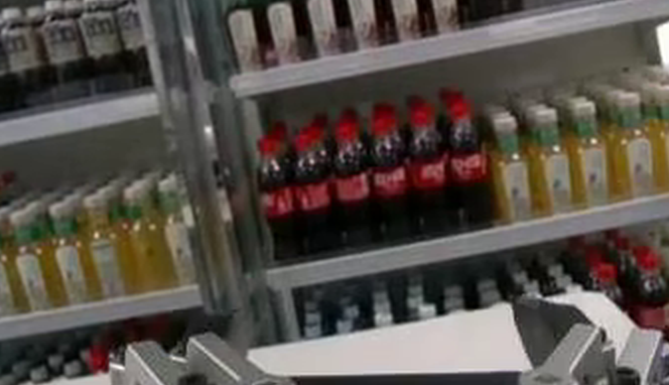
Measured from the camera, the spot at pixel (640,104) is 1.1 m away.
Relative to the camera, the spot at pixel (469,2) sits at a depth of 1.2 m.
The image puts the spot at pixel (28,92) at a depth of 1.3 m.
The camera is separated from the spot at pixel (352,298) by 1.4 m.
